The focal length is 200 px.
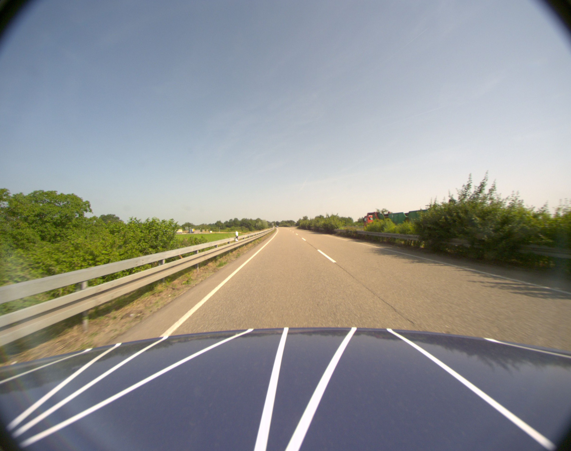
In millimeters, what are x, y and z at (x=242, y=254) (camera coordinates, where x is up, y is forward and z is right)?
(-1651, 12357, -2698)

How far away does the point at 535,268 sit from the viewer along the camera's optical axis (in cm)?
609

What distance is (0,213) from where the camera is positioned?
2729 centimetres

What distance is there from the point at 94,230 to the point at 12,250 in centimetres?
3471

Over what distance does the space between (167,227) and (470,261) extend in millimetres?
14621

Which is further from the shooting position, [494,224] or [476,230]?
[476,230]

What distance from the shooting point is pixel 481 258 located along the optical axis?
747 cm

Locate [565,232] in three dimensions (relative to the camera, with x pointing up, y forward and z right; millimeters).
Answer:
(-130, 5089, 7077)

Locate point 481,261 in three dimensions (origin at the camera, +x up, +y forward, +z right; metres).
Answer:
(-1.25, 7.53, 7.33)

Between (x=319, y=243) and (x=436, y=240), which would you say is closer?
(x=436, y=240)

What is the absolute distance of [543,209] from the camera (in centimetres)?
612

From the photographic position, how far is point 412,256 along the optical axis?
9382mm

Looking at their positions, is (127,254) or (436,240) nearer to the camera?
(127,254)

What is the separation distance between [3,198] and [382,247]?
4746cm

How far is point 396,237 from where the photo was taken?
13.3m

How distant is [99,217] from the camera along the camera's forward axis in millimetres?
58490

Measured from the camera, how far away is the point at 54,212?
40.9 meters

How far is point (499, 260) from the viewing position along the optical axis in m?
6.66

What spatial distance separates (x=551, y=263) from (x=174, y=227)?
14624 mm

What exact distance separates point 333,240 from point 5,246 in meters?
44.1

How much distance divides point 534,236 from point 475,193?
2954 mm

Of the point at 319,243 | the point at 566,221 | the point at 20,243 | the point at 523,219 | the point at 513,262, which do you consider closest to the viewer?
the point at 566,221

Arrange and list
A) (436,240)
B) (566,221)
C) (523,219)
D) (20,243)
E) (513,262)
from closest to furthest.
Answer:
(566,221), (523,219), (513,262), (436,240), (20,243)
